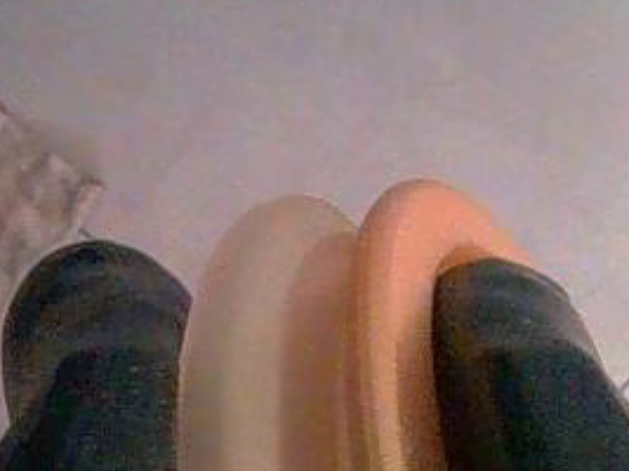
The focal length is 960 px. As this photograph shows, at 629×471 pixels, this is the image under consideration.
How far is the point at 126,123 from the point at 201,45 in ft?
0.246

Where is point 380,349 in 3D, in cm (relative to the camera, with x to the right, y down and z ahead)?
(0.5, 0.9, 7.5)

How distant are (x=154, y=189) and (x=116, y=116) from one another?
0.188 ft

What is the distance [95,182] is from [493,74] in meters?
0.281

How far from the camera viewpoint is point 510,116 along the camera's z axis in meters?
0.652

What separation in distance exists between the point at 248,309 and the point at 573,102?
0.604m

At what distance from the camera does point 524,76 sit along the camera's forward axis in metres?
0.651

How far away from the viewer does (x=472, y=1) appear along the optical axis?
0.651m

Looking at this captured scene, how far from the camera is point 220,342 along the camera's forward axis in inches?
3.01

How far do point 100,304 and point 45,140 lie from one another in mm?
614

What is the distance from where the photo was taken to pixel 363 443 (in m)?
0.070

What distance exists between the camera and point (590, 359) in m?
0.076

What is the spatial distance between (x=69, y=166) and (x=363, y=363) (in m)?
0.615

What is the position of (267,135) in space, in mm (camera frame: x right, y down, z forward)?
(-34, -70, 658)

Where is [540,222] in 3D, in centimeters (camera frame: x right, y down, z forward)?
(14.9, -0.9, 65.2)

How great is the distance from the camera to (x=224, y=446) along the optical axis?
7.0 cm

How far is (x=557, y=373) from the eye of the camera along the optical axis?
0.232 feet

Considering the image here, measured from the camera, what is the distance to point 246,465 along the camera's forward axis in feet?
0.227
